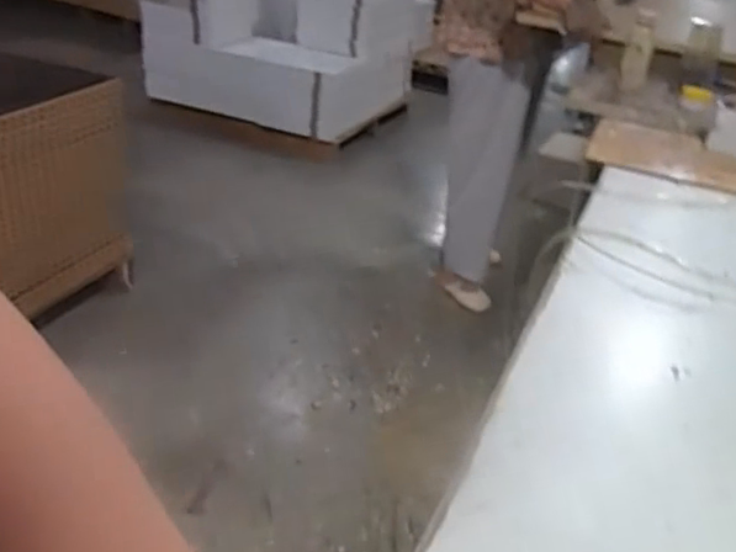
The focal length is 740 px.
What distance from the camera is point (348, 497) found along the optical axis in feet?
5.666

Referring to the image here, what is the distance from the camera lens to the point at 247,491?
5.785ft

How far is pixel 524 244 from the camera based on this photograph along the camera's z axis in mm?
2920

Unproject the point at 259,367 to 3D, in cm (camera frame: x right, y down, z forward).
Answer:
(-31.0, 26.2, 211.3)

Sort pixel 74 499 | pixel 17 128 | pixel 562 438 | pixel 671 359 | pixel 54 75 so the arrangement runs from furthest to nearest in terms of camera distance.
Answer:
1. pixel 54 75
2. pixel 17 128
3. pixel 671 359
4. pixel 562 438
5. pixel 74 499

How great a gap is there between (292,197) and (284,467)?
1.357 metres

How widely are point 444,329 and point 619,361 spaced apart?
1603mm

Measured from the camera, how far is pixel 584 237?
3.195 feet

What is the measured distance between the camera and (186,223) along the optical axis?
8.974 ft

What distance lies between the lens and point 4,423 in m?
0.254

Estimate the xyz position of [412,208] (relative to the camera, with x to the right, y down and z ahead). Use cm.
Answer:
(17.7, -26.7, 294.0)

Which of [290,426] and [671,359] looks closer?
[671,359]

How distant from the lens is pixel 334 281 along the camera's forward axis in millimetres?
2673

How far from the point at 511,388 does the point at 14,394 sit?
0.515 m

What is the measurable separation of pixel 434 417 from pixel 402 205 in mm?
1175

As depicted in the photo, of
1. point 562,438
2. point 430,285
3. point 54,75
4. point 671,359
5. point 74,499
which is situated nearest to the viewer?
point 74,499

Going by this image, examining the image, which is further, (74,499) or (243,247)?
(243,247)

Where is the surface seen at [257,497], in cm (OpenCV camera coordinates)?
(-26.3, 52.4, 175.1)

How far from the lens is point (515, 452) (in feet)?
2.046

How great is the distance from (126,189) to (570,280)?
2.276m

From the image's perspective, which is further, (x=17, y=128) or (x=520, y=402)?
(x=17, y=128)

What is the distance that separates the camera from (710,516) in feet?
1.931

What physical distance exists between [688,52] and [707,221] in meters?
0.808
